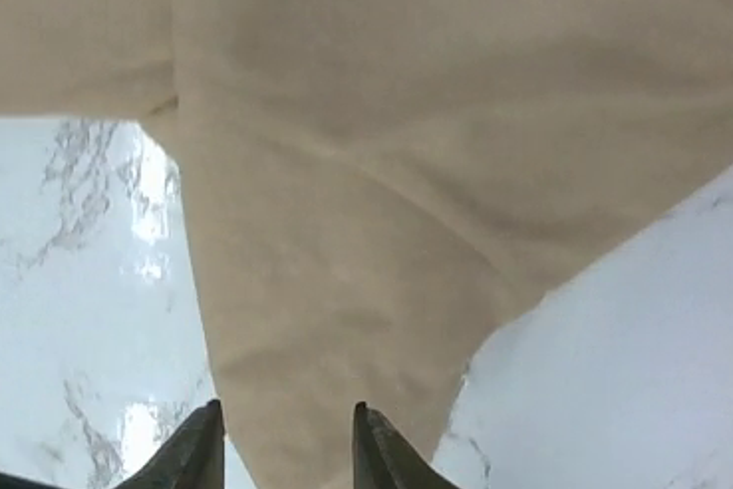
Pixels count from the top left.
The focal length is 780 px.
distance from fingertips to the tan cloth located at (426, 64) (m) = 0.120
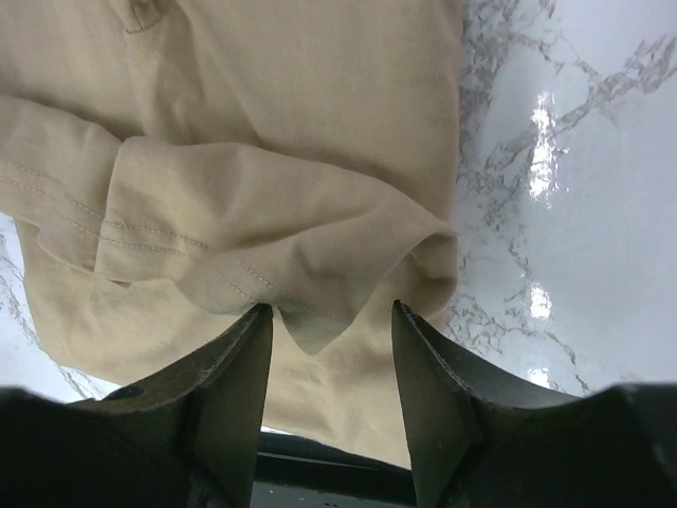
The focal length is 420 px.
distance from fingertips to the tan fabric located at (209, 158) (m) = 0.071
